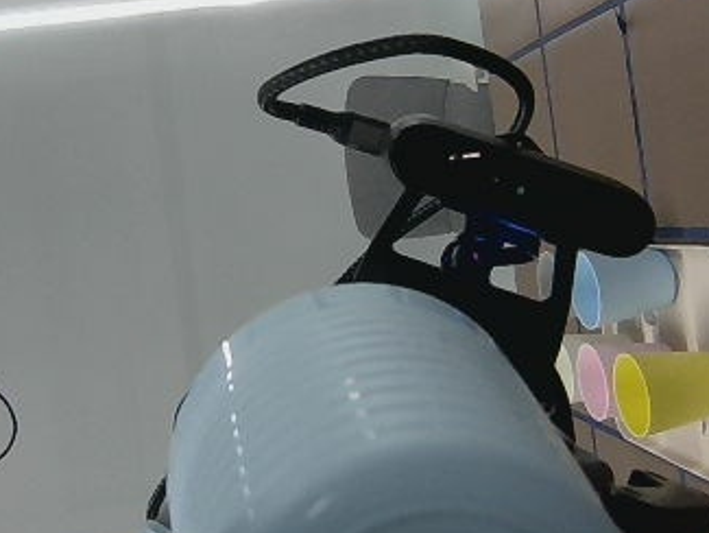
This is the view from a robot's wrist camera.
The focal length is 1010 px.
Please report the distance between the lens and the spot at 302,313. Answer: around 0.192 m
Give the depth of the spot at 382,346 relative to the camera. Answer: around 0.172 m
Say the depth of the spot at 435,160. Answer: around 0.324 m
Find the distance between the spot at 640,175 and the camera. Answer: around 1.043 m
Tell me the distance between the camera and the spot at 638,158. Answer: around 1.042 m
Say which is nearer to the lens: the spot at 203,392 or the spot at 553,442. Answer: the spot at 553,442
